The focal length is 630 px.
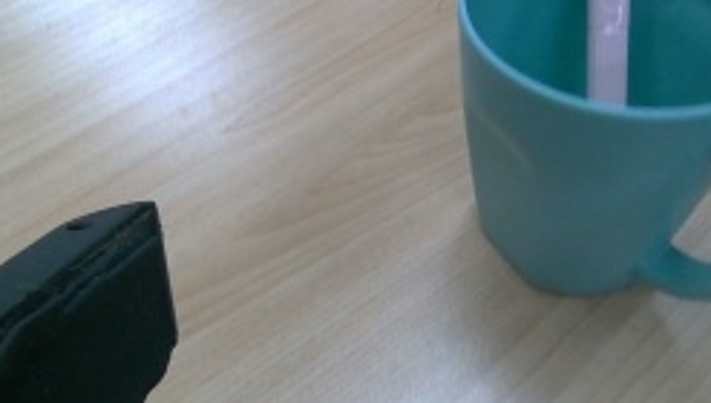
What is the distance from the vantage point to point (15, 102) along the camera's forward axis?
323 millimetres

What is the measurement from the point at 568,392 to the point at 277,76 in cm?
19.7

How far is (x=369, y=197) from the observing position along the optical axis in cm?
25.8

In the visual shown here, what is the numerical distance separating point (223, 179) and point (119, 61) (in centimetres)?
10.2

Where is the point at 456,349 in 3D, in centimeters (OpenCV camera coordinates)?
(3.5, 5.2, 21.3)

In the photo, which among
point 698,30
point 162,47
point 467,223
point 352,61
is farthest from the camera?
point 162,47

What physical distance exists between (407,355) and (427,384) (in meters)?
0.01

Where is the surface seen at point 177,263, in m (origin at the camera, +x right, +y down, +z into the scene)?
(-0.068, 0.024, 0.252)

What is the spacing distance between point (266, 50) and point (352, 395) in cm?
18.5

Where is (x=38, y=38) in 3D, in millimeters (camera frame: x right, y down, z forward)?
(-161, -83, 350)

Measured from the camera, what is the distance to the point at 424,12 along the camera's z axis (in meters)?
0.32

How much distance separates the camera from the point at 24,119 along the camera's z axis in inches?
12.38

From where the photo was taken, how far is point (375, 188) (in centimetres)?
26.0

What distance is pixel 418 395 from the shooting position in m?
0.20

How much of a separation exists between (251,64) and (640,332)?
21.7 cm

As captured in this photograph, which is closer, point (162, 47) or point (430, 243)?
point (430, 243)

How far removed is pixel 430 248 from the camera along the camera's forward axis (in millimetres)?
239

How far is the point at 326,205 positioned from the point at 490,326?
8.4 cm

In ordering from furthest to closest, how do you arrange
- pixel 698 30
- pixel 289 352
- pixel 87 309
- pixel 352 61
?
pixel 352 61 → pixel 289 352 → pixel 698 30 → pixel 87 309

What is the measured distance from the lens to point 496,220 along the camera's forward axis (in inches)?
8.30

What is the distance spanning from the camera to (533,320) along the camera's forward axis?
215mm

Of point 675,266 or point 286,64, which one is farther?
point 286,64

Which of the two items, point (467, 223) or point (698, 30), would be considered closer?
point (698, 30)
